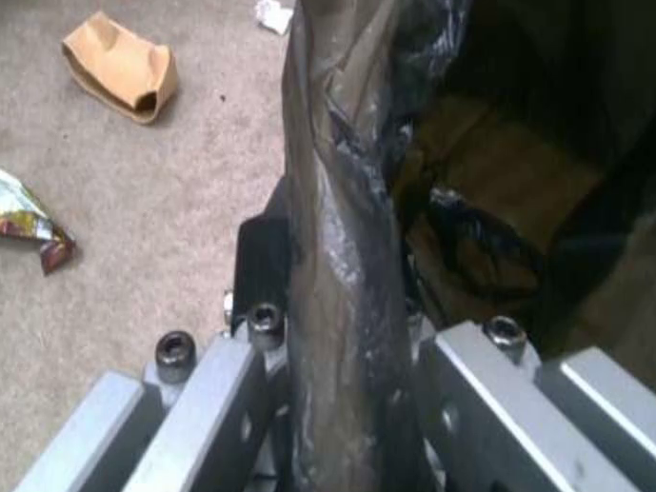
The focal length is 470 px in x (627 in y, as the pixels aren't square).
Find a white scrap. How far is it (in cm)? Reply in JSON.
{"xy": [274, 15], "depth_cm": 83.3}
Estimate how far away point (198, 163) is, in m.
0.621
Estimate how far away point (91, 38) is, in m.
0.708
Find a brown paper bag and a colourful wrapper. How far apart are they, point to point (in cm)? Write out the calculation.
Brown paper bag: at (119, 68), depth ~ 69.0 cm
Colourful wrapper: at (3, 211), depth ~ 53.6 cm
Difference across the image ~ 17.6 cm
Depth difference = 69.0 - 53.6 = 15.4 cm
Distance = sqrt(difference across the image**2 + depth difference**2) = sqrt(17.6**2 + 15.4**2) = 23.4 cm
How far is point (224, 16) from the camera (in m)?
0.861
